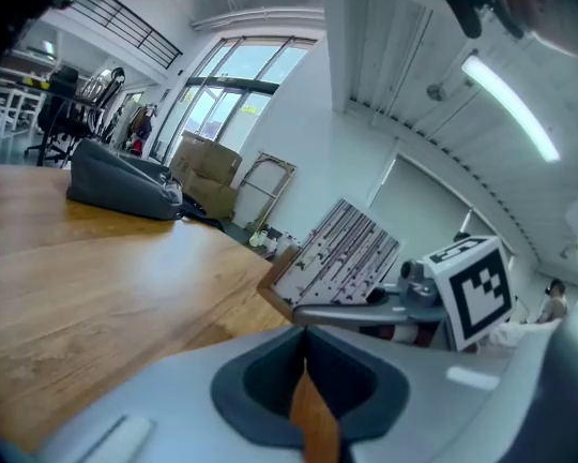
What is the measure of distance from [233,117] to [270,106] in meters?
0.99

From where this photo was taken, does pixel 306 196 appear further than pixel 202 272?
Yes

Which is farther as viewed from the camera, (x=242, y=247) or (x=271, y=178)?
(x=271, y=178)

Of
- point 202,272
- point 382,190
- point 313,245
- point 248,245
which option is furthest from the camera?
point 382,190

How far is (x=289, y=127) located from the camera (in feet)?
8.14

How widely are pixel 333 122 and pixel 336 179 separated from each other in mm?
980

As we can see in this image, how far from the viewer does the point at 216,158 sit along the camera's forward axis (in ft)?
6.27

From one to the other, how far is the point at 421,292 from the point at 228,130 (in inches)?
155.49

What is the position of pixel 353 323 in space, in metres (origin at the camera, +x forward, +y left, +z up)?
(0.104, -0.048, -0.069)

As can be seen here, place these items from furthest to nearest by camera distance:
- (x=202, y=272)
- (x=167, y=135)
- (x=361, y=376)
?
1. (x=167, y=135)
2. (x=202, y=272)
3. (x=361, y=376)

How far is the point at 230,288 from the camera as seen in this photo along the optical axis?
27.2 cm

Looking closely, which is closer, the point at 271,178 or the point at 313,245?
the point at 313,245

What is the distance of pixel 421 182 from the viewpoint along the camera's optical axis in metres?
2.15

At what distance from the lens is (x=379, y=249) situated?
14.1 cm

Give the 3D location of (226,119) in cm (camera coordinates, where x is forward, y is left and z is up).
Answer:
(303.7, 135.4, 241.4)

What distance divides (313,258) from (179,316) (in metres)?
0.18

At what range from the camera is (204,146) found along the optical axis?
6.126ft

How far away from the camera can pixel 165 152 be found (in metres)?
3.52

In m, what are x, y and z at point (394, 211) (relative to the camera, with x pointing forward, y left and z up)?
(2.274, -1.668, 0.341)

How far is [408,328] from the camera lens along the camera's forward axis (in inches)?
3.61

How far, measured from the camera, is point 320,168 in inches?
94.04

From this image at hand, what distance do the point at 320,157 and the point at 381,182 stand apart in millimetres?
1023

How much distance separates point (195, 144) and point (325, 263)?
2.71m
